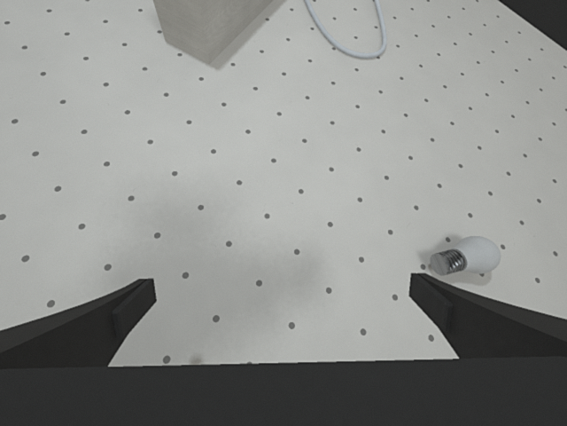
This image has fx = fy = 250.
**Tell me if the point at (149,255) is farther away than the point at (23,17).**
Nope

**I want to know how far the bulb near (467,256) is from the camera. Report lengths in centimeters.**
18.4 centimetres, roughly.

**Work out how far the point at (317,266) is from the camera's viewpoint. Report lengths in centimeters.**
Approximately 19.0 centimetres.

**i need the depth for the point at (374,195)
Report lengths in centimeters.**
Looks like 21.9 centimetres.

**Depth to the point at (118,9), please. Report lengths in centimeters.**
It's roughly 25.6 centimetres from the lens.

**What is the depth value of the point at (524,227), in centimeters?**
I'd estimate 22.9 centimetres.

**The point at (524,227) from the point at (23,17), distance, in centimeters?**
approx 49.9 centimetres

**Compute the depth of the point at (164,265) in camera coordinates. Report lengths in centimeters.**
It's about 17.6 centimetres away.

